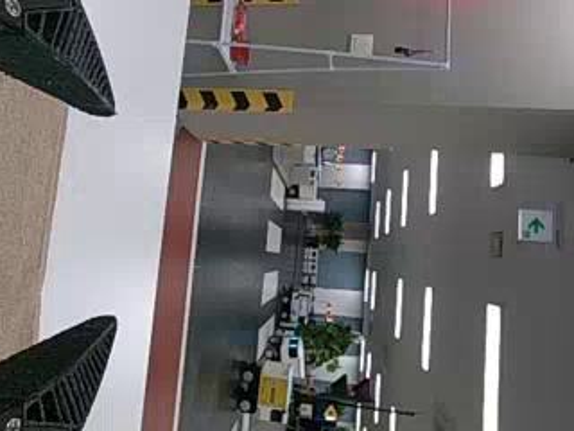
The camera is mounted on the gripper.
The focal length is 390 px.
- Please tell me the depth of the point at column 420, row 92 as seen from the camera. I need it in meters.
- 2.12m
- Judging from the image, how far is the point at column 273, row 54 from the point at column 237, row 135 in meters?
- 0.75m
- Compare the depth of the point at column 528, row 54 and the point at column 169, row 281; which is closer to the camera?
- the point at column 528, row 54
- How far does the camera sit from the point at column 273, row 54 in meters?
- 2.22m
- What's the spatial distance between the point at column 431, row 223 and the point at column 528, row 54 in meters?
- 4.81m
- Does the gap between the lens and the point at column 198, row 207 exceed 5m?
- no
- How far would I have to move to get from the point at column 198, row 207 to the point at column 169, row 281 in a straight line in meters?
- 0.70m
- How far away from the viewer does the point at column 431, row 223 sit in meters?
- 6.65m
